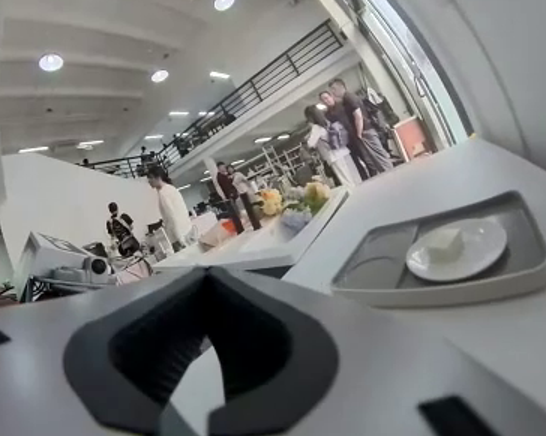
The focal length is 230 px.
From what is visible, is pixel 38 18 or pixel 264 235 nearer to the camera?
pixel 264 235

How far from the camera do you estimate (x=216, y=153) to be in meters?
5.647

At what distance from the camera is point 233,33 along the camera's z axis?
13.501ft

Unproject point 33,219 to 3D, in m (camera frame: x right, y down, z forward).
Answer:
(-3.655, 0.295, 2.365)

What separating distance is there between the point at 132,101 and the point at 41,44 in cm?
309.2

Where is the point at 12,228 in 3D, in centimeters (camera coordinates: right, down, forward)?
(-375.7, 47.1, 205.0)

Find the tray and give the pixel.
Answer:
[516, 268]

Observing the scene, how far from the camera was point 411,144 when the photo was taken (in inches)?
121.05

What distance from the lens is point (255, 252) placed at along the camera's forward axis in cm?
73.3

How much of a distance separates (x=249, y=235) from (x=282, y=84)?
4741mm

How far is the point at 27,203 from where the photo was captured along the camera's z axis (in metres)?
2.328

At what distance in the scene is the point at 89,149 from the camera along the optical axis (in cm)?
490.4

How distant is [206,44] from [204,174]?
347.6cm

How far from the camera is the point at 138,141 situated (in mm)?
5451

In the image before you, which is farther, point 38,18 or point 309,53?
point 309,53

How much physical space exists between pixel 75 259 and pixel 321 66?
525.1 centimetres

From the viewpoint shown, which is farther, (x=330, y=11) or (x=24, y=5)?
(x=330, y=11)

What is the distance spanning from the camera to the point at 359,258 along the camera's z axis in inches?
17.93
